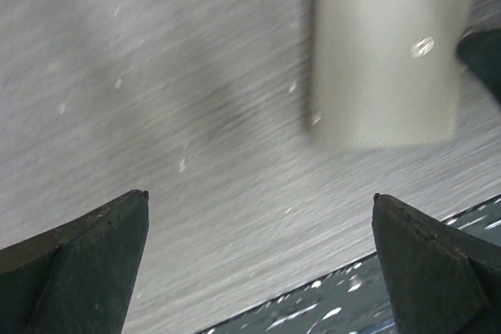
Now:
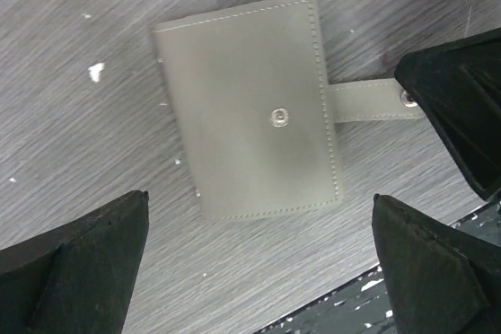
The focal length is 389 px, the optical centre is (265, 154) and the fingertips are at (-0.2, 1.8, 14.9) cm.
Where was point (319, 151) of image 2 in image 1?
[444, 86]
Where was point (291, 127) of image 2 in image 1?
[426, 59]
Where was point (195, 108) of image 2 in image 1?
[344, 26]
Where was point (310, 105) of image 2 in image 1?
[451, 40]
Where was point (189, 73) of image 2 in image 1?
out of view
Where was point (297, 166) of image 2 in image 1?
[419, 99]
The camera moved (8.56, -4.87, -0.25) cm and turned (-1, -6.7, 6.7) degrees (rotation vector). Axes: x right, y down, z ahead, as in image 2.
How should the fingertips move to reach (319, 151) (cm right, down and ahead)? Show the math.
In image 1: (444, 86)
Lens distortion: small
With the camera's turn undone = (444, 86) rotated by (1, 6.7, -6.7) degrees = (493, 50)
Parallax in x = 493 - 319 = 174 px
Pixels from centre = 493 - 265 = 228 px
Depth = (focal length * move right - pixels from centre * move ahead) / parallax = (389 * 8.56 - 228 * (-0.25)) / 174 = (3329.84 - (-57)) / 174 = 3386.84 / 174 = 19.5 cm
Right of the camera = (x - centre x) * depth / focal length = (319 - 265) * 19.5 / 389 = 2.7 cm
Down from the camera = (y - centre y) * depth / focal length = (151 - 154) * 19.5 / 389 = -0.2 cm
Offset = (right, down, depth) - fingertips = (2.7, -0.2, 19.5) - (-0.2, 1.8, 14.9) = (2.9, -2.0, 4.6) cm
Between the fingers? no
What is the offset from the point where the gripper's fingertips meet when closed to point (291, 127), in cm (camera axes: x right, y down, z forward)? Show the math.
In image 1: (426, 59)
Lens distortion: small
With the camera's turn undone = (426, 59) rotated by (1, 6.7, -6.7) degrees = (469, 24)
Parallax in x = 469 - 291 = 178 px
Pixels from centre = 469 - 265 = 204 px
Depth = (focal length * move right - pixels from centre * move ahead) / parallax = (389 * 8.56 - 204 * (-0.25)) / 178 = (3329.84 - (-51)) / 178 = 3380.84 / 178 = 19.0 cm
Right of the camera = (x - centre x) * depth / focal length = (291 - 265) * 19.0 / 389 = 1.3 cm
Down from the camera = (y - centre y) * depth / focal length = (127 - 154) * 19.0 / 389 = -1.3 cm
Offset = (right, down, depth) - fingertips = (1.3, -1.3, 19.0) - (-0.2, 1.8, 14.9) = (1.5, -3.1, 4.1) cm
Between the fingers? no
